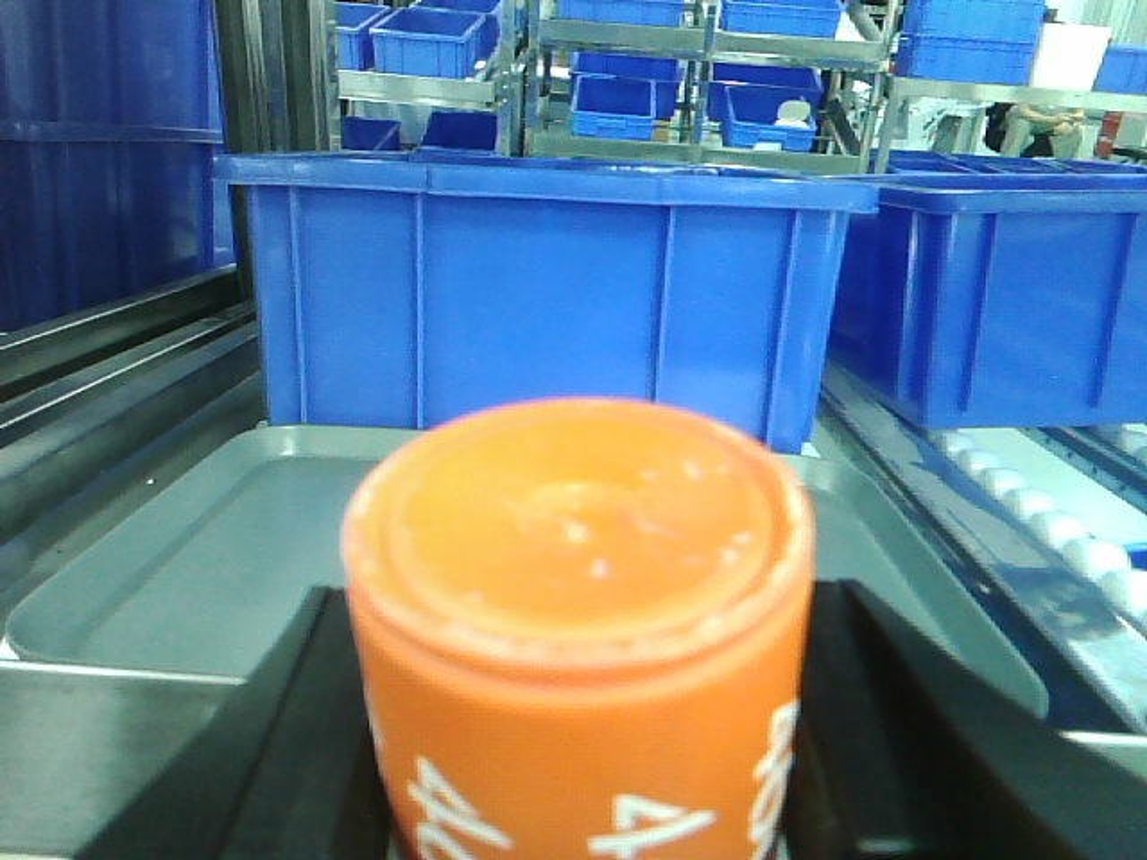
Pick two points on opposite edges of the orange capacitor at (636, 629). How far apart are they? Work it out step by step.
Real span ≈ 3.9 cm
Edge pixels: (353, 629), (807, 629)
Span in the image = 807 − 353 = 454 px
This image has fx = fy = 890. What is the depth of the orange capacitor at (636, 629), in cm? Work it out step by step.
Distance = focal length × real span ÷ span in the image = 890 × 3.9 ÷ 454 = 7.6 cm
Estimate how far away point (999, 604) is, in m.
0.359
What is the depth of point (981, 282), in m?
0.619
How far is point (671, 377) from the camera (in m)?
0.508
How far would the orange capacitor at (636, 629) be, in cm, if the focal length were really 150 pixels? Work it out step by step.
Distance = focal length × real span ÷ span in the image = 150 × 3.9 ÷ 454 = 1.3 cm
